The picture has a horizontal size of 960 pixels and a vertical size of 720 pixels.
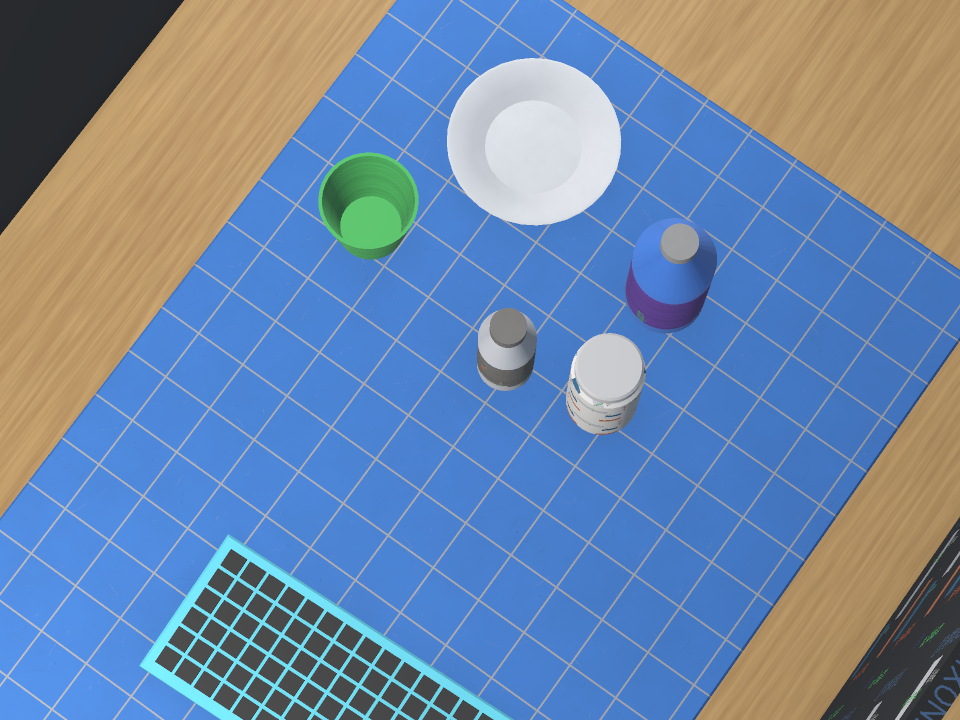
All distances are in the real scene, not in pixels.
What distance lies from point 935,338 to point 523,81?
1.356 feet

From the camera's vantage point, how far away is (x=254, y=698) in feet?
7.849

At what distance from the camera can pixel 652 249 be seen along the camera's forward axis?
7.714ft

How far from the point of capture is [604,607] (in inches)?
95.64

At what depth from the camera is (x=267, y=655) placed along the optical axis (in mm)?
2403

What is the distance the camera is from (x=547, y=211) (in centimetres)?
248.9

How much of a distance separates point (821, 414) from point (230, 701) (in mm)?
548

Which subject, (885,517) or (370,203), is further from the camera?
(885,517)

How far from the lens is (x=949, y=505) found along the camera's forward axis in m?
3.139

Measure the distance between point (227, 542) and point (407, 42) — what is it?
463 mm

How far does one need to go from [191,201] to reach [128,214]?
7.0cm

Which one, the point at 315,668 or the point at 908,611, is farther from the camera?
the point at 908,611

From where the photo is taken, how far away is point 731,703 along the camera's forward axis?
10.137ft

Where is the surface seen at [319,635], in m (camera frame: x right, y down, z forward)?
(-0.131, 0.226, 2.404)

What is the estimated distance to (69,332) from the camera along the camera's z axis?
10.402 ft

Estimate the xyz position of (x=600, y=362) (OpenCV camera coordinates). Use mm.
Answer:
(96, 2, 2339)

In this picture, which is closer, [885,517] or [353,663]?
[353,663]
